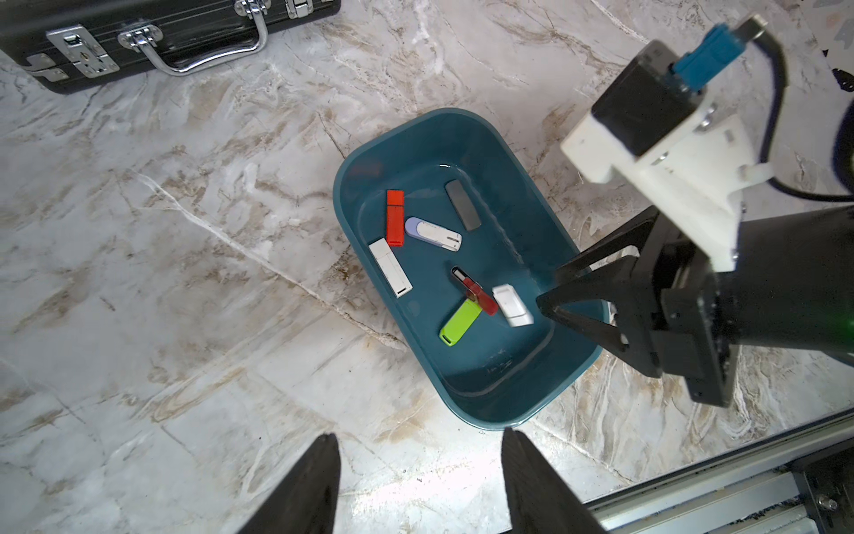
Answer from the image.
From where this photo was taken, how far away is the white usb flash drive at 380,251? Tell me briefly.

28.9 cm from the camera.

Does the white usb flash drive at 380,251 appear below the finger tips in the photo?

No.

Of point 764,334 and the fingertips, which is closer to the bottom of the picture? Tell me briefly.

The fingertips are nearer the bottom of the picture than point 764,334.

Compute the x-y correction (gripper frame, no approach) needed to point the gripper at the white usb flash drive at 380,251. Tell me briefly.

Shift 4.0 cm left and 2.4 cm down.

